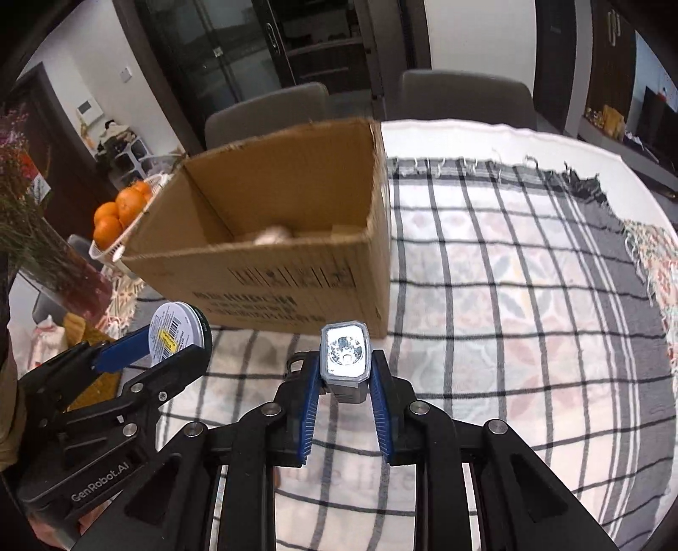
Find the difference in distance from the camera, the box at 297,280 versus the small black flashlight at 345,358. 0.055 metres.
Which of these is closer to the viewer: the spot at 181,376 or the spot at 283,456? The spot at 283,456.
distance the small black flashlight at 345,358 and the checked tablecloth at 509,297 0.226 metres.
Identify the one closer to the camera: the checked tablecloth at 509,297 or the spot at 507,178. The checked tablecloth at 509,297.
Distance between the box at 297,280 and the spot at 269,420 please 0.101 metres.
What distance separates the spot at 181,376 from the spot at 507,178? 0.476 metres.
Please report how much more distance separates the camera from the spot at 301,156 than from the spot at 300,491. 0.047 metres.
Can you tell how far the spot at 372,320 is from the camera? 0.204 metres.
